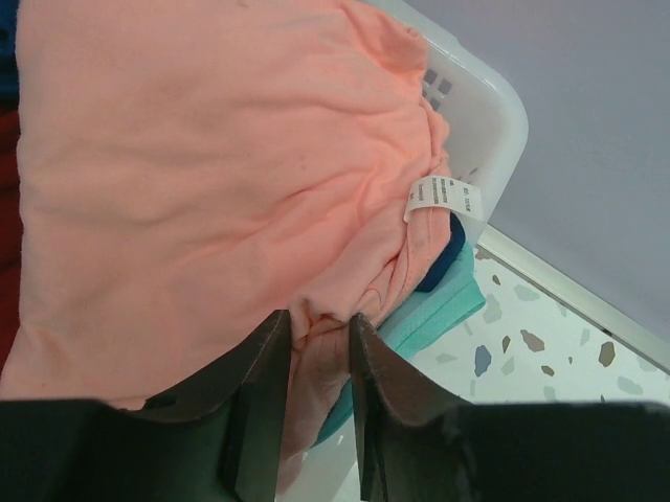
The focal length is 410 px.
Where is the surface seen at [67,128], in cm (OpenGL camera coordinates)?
(-10.8, 5.0, -15.9)

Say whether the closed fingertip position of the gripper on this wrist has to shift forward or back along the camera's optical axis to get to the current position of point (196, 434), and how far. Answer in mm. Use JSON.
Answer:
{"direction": "back", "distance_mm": 99}

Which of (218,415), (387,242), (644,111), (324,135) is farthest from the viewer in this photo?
(644,111)

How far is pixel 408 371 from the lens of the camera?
9.1 cm

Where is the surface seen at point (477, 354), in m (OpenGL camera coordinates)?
(0.096, -0.070, -0.287)

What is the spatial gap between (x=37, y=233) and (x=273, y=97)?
0.111 m

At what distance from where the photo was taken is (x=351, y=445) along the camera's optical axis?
15.1cm

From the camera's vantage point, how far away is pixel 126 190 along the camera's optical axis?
169 mm

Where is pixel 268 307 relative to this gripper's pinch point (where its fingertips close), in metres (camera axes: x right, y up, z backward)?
(-0.022, 0.003, -0.018)

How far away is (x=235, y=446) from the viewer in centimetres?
6.8

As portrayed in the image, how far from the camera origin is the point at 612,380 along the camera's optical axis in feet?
0.979

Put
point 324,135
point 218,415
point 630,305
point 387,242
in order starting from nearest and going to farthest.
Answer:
point 218,415
point 387,242
point 324,135
point 630,305

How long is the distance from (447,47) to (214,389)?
0.219 m

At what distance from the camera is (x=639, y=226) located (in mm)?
258

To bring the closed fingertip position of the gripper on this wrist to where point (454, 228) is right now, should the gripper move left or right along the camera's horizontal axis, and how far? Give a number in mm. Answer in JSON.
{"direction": "right", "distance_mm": 55}

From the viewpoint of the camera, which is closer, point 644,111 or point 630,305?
point 644,111

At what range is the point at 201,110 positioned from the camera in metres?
0.168

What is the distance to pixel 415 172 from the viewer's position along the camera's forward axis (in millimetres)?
185

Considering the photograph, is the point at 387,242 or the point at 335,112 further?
the point at 335,112

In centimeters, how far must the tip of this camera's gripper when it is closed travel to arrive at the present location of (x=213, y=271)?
5.5

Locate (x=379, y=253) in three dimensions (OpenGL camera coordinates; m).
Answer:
(0.014, 0.000, -0.154)

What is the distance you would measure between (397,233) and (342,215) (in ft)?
0.094

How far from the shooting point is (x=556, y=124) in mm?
235

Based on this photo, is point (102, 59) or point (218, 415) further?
point (102, 59)

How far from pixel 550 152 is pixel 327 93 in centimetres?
15.4

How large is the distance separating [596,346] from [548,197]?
122 millimetres

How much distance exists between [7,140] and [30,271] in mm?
68
